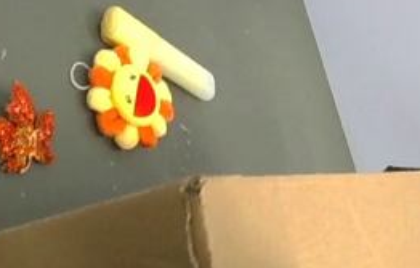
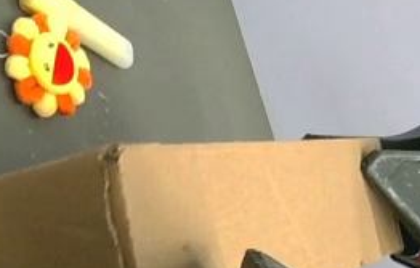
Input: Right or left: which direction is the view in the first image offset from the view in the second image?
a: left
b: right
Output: a
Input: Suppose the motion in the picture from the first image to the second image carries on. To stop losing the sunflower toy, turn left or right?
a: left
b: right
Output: a
